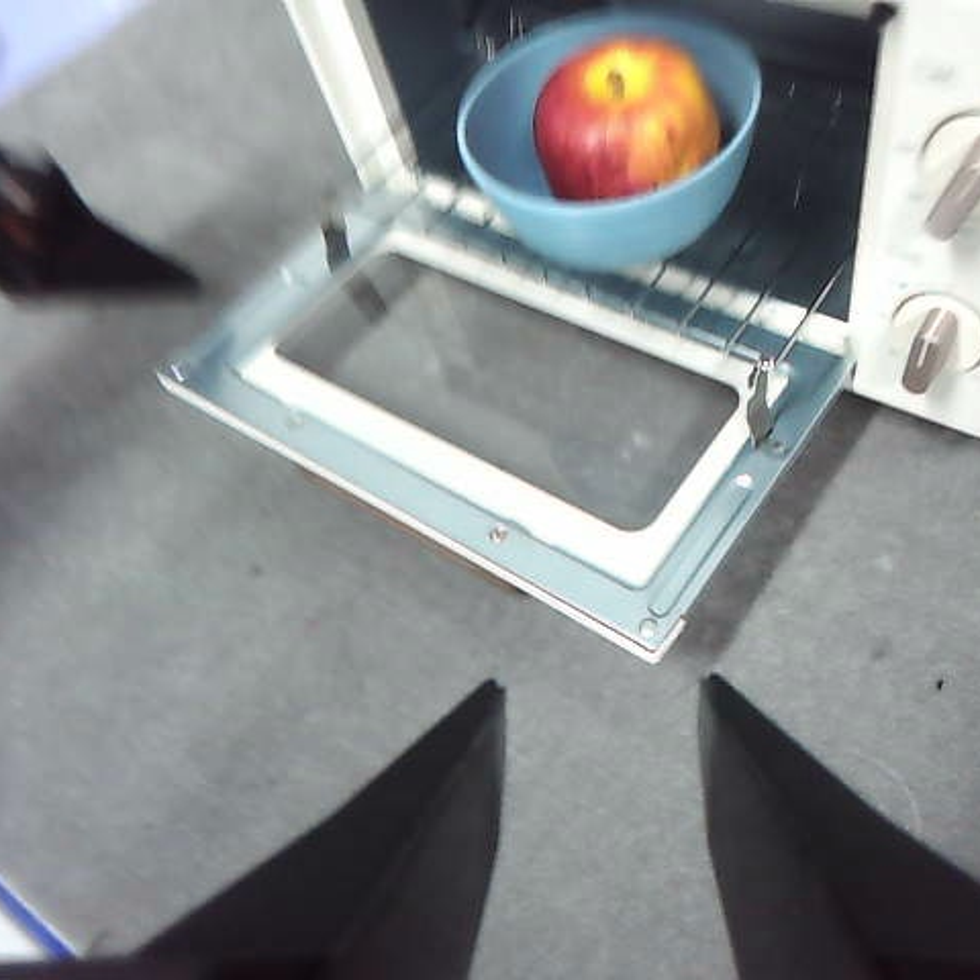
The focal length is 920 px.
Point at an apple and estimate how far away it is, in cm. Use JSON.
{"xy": [629, 119], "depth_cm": 34.6}
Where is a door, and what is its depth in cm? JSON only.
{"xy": [417, 480], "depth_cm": 37.8}
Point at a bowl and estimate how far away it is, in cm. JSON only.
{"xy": [625, 227], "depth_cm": 34.8}
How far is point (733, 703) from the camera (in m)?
0.112
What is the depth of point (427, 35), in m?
0.421
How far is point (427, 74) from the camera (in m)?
0.439
